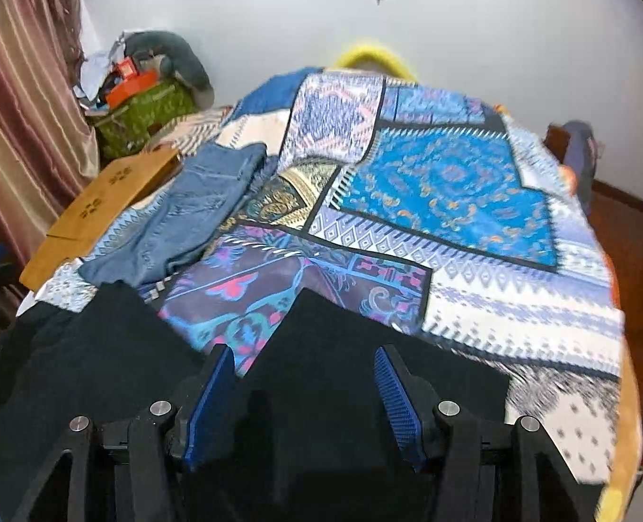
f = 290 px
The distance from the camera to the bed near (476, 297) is twenty-three centimetres.
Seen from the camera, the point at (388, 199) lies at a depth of thirty-one centimetres.
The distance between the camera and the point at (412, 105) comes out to forty-eight centimetres.
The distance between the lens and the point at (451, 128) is forty-one centimetres.
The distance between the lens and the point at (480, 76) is ninety-eight centimetres.
